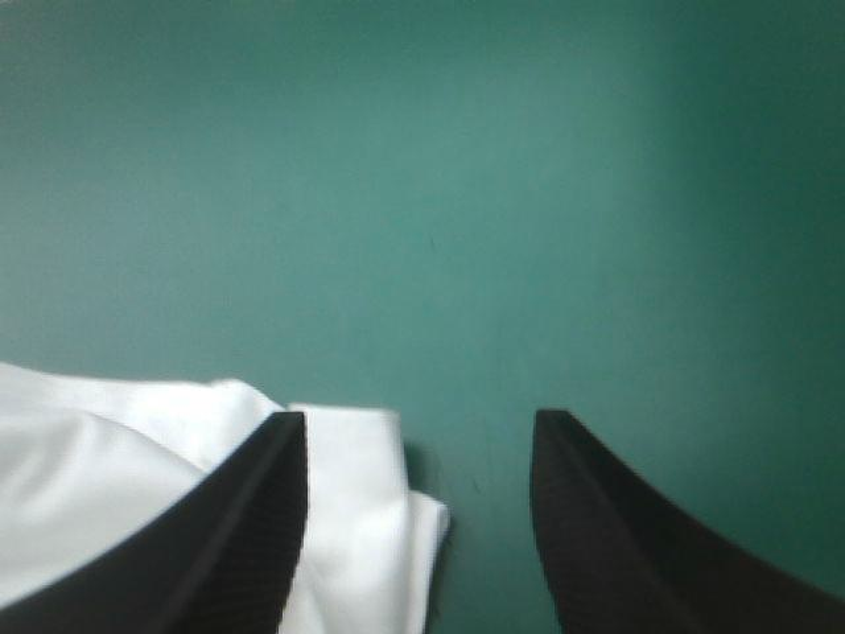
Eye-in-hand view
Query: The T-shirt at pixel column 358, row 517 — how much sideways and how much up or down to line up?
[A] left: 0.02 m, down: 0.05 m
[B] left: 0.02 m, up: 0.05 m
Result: A
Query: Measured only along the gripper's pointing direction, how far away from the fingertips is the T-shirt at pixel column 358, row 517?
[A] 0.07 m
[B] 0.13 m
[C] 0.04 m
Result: C
